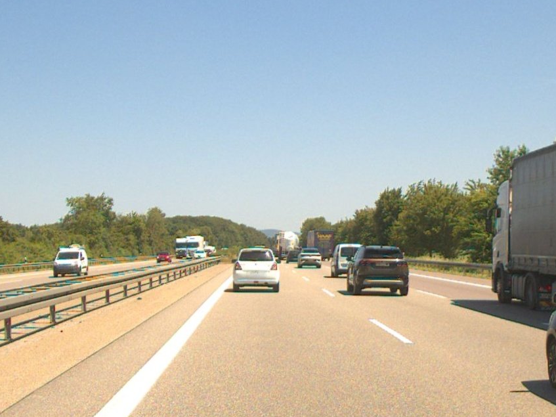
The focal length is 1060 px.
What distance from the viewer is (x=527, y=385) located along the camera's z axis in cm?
1204

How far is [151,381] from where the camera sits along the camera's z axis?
41.5 feet

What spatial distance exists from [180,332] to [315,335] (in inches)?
98.0

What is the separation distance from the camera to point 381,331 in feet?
65.8

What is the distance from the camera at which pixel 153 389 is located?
11550mm

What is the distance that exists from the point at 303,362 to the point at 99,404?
4421 millimetres

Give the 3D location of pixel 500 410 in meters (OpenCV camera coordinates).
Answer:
(2.14, 1.86, 10.15)

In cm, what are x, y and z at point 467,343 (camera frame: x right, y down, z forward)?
(313, 214, 1749)

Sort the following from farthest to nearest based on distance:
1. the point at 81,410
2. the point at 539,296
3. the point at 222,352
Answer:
the point at 539,296 > the point at 222,352 > the point at 81,410

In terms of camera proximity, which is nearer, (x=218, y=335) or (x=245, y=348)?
(x=245, y=348)

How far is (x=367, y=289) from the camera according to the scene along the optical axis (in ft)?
117

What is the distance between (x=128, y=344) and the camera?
1701 cm

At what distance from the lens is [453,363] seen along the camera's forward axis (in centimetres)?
1433

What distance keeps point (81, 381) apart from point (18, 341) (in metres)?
5.73

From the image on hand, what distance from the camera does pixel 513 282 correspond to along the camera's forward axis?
30.8 metres

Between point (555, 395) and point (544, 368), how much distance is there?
2.60 m

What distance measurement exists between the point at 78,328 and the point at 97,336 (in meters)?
1.90

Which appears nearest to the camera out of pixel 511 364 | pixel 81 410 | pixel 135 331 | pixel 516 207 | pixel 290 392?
pixel 81 410

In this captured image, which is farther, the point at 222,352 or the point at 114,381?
the point at 222,352

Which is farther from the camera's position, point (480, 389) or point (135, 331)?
point (135, 331)

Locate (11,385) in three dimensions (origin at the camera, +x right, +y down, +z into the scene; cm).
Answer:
(-300, 189, 1186)

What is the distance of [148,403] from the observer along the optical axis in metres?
10.5

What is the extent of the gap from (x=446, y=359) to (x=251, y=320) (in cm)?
827
